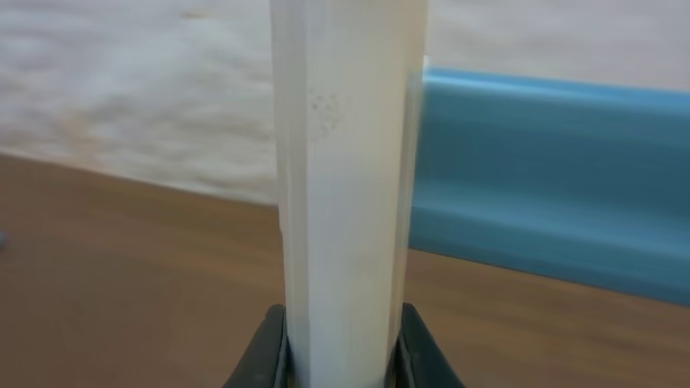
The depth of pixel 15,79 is 21 inches.
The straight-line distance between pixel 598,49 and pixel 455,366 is 13 inches.
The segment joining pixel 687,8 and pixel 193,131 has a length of 21 inches.
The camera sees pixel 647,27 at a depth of 13 inches.
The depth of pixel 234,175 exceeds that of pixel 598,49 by 6 inches.
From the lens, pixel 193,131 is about 20 inches away.
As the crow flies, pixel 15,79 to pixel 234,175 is 14 inches.
